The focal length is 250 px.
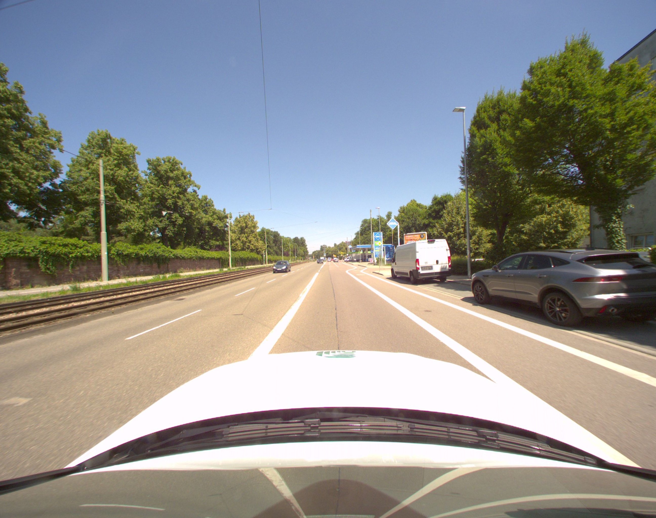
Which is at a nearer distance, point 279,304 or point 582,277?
point 582,277

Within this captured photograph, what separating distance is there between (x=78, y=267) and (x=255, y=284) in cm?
1481

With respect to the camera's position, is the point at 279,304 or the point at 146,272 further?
the point at 146,272

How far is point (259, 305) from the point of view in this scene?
831 centimetres

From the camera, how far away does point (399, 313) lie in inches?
261

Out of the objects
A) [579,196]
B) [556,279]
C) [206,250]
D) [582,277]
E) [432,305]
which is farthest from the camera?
[206,250]

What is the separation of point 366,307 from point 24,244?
2185cm

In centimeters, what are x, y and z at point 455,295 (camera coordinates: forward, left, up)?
(978, -489, -148)

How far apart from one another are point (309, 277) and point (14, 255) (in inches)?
706

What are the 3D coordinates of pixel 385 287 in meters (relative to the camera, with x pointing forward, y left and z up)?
(12.59, -2.72, -1.51)

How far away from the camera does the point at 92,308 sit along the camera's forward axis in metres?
8.53

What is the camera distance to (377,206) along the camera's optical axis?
4290 cm

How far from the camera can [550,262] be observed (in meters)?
5.59

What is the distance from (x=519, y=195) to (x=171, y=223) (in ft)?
131

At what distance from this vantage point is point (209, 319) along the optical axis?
660 cm

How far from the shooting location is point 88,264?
19752mm

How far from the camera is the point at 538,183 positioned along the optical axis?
969 cm

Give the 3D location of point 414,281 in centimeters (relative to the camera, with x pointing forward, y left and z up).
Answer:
(1451, -484, -139)

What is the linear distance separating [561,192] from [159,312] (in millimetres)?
14953

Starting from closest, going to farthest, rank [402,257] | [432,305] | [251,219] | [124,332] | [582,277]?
[582,277] < [124,332] < [432,305] < [402,257] < [251,219]

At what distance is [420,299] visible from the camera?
29.2ft

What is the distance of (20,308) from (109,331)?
8721 mm

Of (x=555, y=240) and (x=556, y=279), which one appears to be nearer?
(x=556, y=279)
